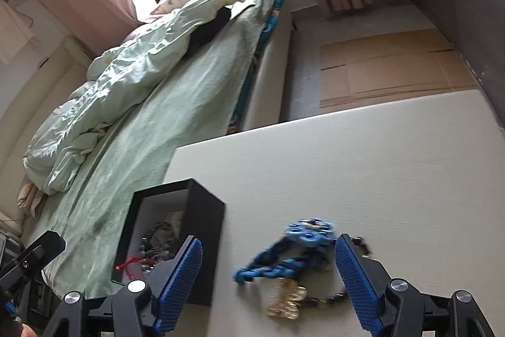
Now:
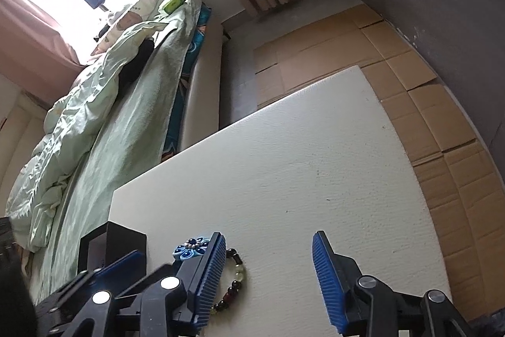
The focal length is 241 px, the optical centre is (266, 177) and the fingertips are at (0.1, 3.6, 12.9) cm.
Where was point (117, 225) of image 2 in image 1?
[198, 185]
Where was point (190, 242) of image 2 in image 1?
[309, 222]
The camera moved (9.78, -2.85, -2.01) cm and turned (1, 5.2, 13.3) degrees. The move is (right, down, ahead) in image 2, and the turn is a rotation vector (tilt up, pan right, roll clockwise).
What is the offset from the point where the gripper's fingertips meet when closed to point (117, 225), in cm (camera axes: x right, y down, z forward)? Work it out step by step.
In image 1: (198, 185)
Lens distortion: too large to triangulate
Estimated depth ≈ 24.7 cm
Right of the camera ≈ -18.2 cm
Down from the camera ≈ 5.9 cm
Offset = (right, down, depth) - fingertips = (-18.2, 5.9, 24.7) - (0.1, 3.6, 12.9) = (-18.3, 2.3, 11.8) cm
Between the fingers? no
